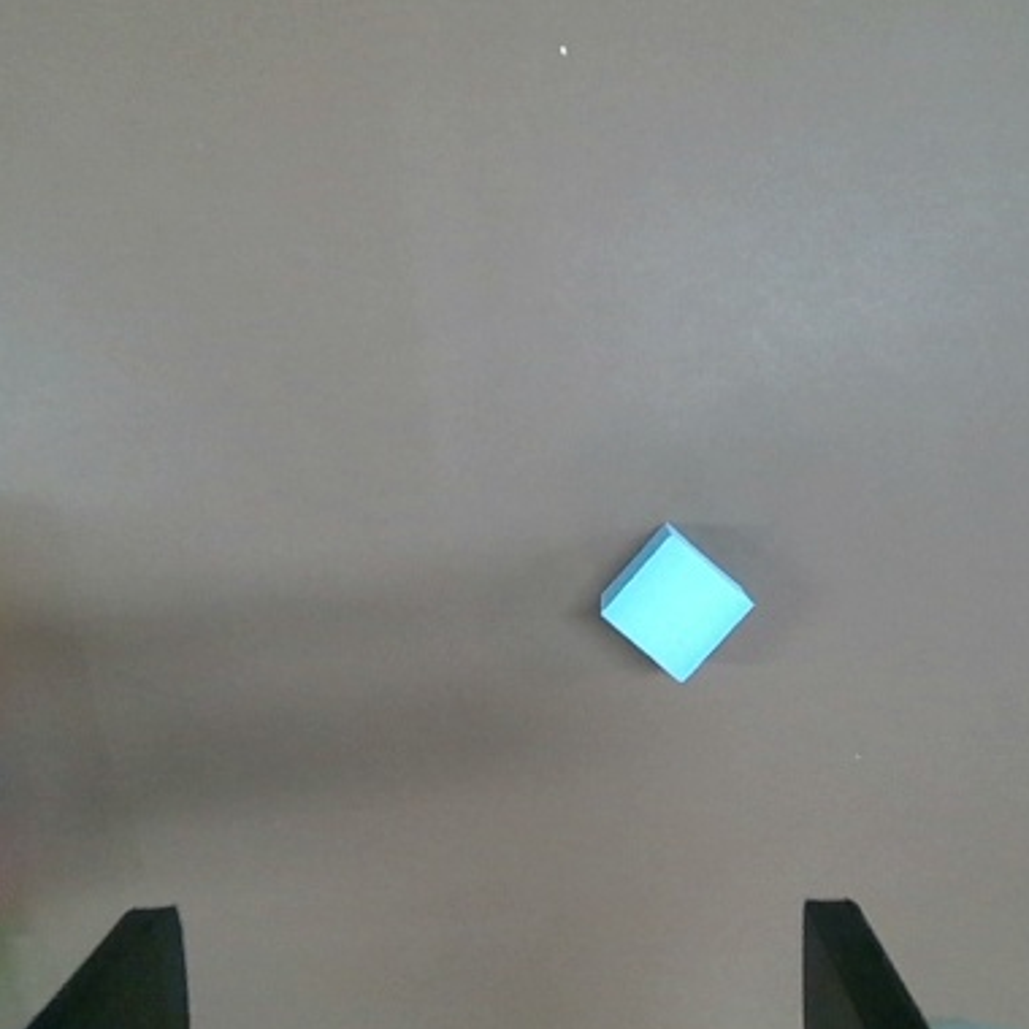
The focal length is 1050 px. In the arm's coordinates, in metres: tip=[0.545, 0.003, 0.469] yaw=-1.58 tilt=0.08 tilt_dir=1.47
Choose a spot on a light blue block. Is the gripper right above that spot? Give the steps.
Light blue block: pixel (675, 605)
Going straight down, the gripper lands at: (600, 554)
Error right in the image: about 0.043 m
Error up in the image: about -0.021 m
Image right, in the arm's axes = (cos(yaw), sin(yaw)) = (cos(-1.58), sin(-1.58)) = (-0.009, -1.000)
Image up, in the arm's axes = (-sin(yaw), cos(yaw)) = (1.000, -0.009)
Move = error right * image right + error up * image up = 0.043 * (-0.009, -1.000) + (-0.021) * (1.000, -0.009) = (-0.021, -0.043) m
Goal = tip + move = (0.545, 0.003) + (-0.021, -0.043) = (0.524, -0.040) m
Distance to move = sqrt((-0.021)^2 + (-0.043)^2) = 0.048 m
Lined up (within 0.02 m)? 0.048 >= 0.02, so no
